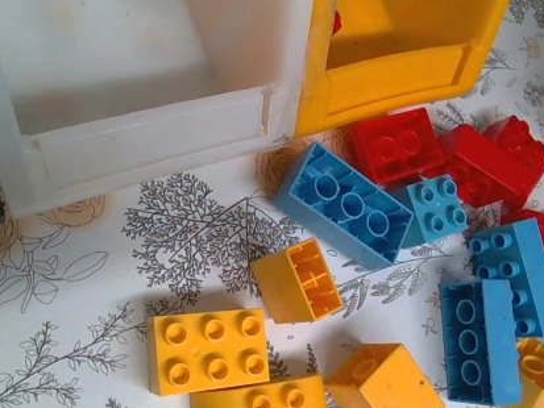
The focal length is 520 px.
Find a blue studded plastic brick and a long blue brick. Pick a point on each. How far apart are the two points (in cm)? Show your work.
Blue studded plastic brick: at (324, 195), depth ≈ 24.8 cm
Long blue brick: at (509, 252), depth ≈ 27.8 cm
Offset in the image plane ≈ 10.8 cm
Depth offset = 27.8 − 24.8 = 3.0 cm
Distance = √(offset in the image plane² + depth offset²) = √(10.8² + 3.0²) = 11.2 cm
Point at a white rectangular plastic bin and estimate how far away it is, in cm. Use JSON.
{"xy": [119, 70], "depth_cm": 22.9}
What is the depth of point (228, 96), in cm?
20.2
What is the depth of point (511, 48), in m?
0.341
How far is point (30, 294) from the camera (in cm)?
20.5
